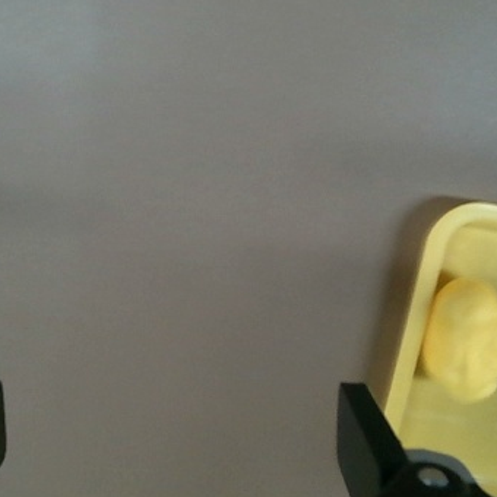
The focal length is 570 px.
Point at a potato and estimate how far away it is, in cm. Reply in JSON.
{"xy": [464, 351], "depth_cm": 41.7}
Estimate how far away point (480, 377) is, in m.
0.414
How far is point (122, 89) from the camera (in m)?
0.441
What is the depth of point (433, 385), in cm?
46.2
